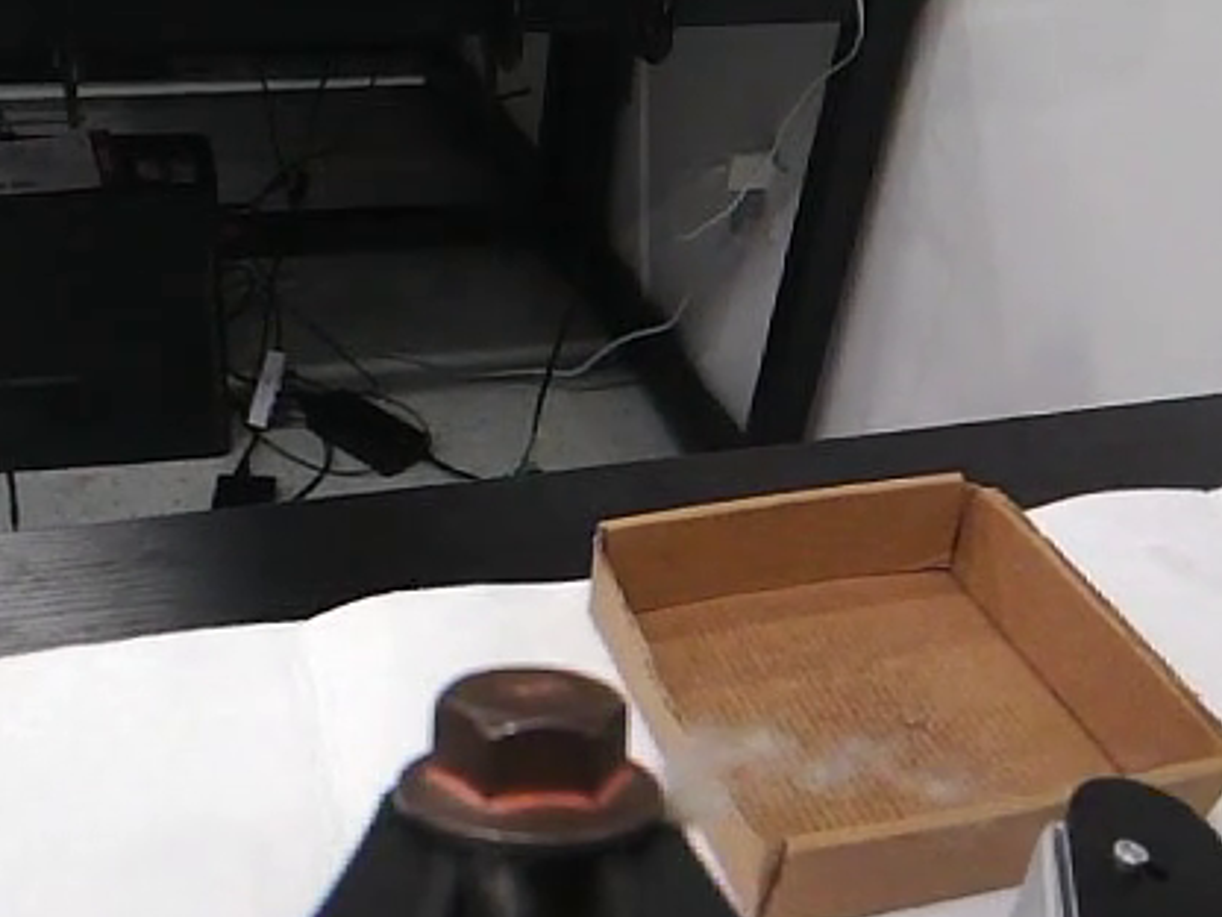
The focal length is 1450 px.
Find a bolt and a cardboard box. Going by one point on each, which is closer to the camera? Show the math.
Bolt: pixel (544, 733), depth ≈ 10.8 cm
Cardboard box: pixel (985, 850), depth ≈ 42.9 cm
Comparison: 10.8 < 42.9
Closer to the camera: bolt
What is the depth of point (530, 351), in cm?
214.7
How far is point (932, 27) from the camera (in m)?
1.391
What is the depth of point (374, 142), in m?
2.548
